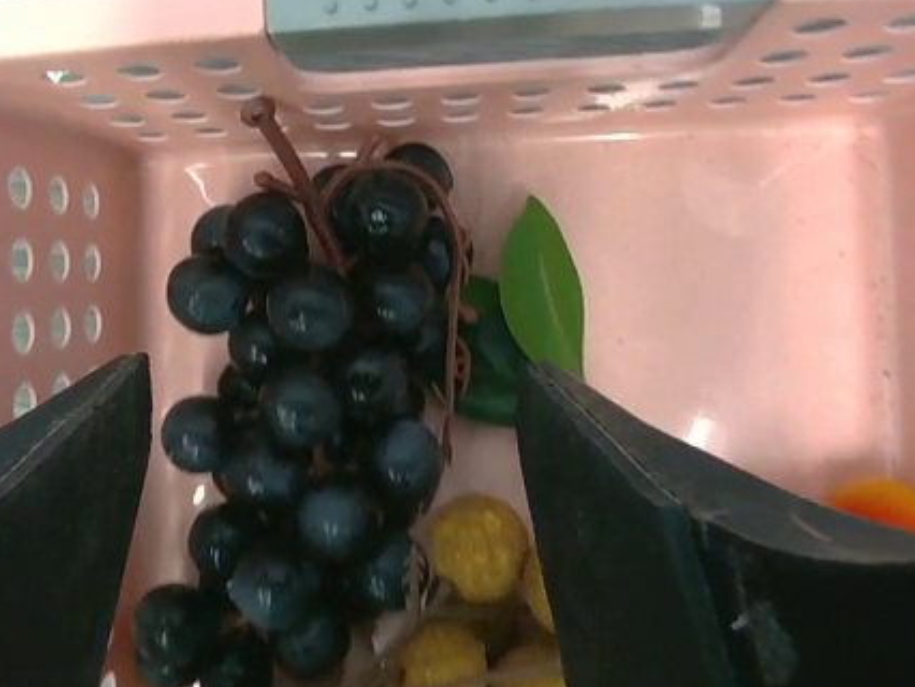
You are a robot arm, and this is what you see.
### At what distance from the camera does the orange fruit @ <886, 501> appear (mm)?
186 mm.

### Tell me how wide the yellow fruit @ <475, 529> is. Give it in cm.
2.0 cm.

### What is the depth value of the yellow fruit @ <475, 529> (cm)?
17.1 cm.

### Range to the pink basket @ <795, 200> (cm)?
20.1 cm.

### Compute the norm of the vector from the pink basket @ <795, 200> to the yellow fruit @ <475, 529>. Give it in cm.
11.1 cm.

